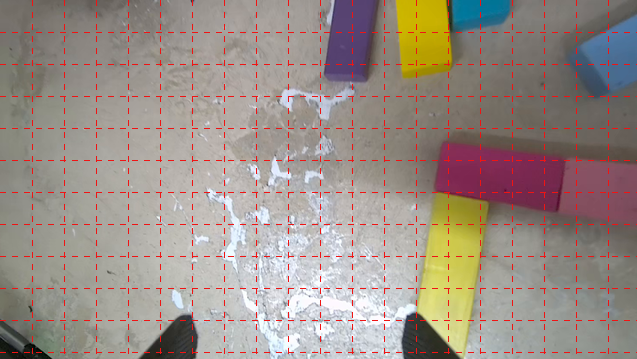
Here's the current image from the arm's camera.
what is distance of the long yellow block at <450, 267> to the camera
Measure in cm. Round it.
about 18 cm
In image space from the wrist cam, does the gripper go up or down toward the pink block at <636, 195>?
up
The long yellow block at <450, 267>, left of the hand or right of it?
right
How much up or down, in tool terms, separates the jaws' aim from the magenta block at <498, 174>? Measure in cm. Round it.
up by 1 cm
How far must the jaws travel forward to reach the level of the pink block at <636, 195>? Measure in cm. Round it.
about 6 cm
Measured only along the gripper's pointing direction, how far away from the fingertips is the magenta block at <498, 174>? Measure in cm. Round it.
about 9 cm
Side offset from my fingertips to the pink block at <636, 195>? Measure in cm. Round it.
right by 17 cm
